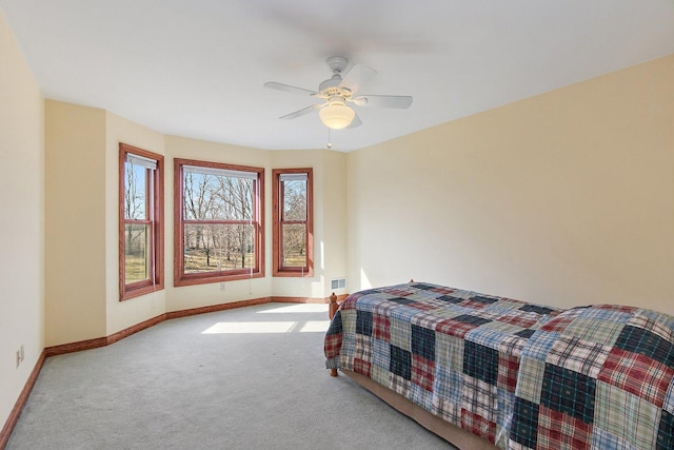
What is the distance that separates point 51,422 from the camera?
7.25 ft

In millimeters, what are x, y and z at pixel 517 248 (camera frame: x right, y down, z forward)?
(1794, 230, 3316)

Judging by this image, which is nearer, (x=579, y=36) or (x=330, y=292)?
(x=579, y=36)

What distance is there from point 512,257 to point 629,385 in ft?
7.10

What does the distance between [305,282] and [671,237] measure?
4.25 metres

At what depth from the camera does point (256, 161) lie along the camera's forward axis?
17.3ft

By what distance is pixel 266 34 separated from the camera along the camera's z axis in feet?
7.10

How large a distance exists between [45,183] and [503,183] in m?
4.57

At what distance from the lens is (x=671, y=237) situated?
2.43 metres

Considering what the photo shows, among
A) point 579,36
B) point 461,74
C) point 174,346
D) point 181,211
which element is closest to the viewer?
point 579,36

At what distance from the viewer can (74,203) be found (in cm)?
341

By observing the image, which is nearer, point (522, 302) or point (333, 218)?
point (522, 302)

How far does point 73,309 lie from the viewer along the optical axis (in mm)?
3402

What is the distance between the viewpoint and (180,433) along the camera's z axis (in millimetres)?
2092

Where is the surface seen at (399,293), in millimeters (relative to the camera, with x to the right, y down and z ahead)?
(530, 579, 2824)

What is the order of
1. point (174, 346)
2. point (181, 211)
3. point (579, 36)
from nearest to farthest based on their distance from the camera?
point (579, 36) → point (174, 346) → point (181, 211)

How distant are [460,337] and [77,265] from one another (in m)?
3.70

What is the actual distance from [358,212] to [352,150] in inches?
40.0

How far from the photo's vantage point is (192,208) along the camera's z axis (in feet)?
15.8

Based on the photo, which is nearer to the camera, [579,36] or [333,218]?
[579,36]

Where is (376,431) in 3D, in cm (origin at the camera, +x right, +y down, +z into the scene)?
(25, 131, 212)

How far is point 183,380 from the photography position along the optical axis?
280cm

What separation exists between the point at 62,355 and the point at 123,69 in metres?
2.80
